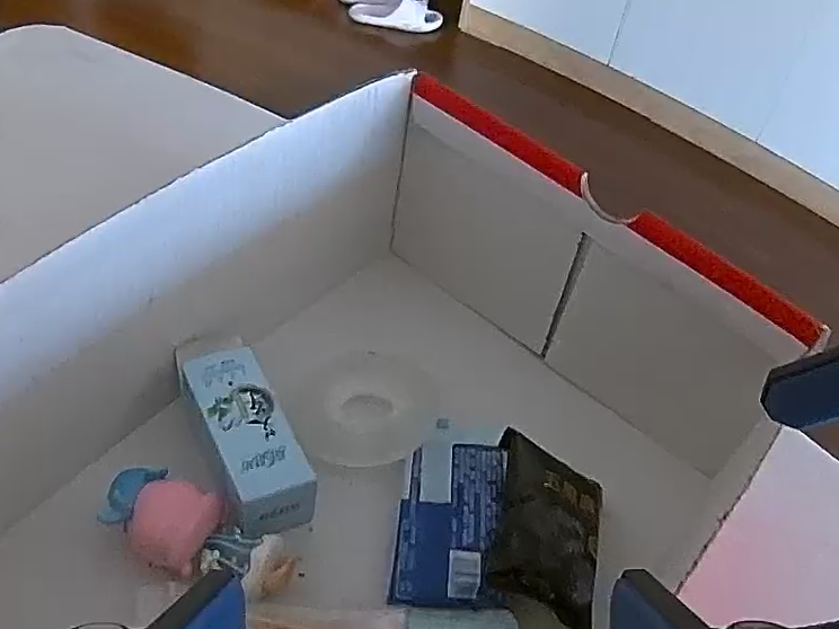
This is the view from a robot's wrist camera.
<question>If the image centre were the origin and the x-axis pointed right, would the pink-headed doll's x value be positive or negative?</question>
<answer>negative</answer>
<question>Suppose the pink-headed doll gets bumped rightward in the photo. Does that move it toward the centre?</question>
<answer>yes</answer>
